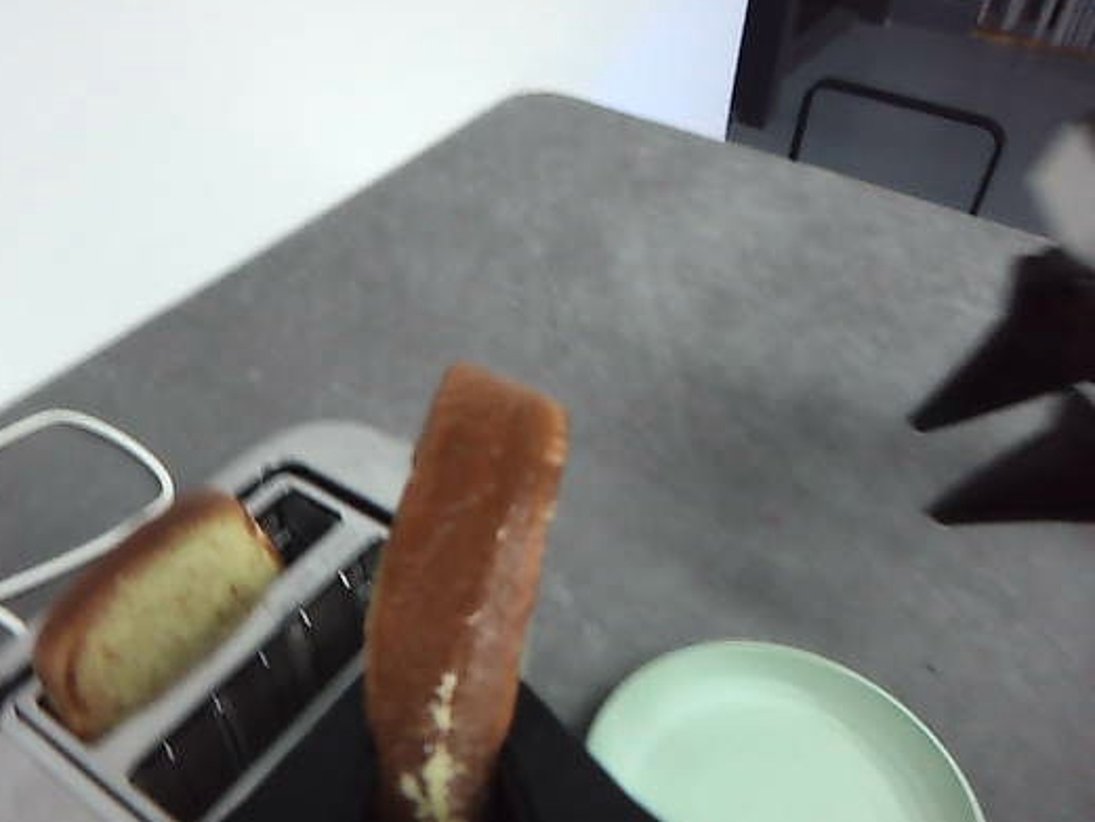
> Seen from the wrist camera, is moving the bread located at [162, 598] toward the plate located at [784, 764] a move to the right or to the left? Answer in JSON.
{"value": "right"}
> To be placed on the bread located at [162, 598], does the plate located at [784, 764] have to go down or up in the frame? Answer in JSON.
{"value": "up"}
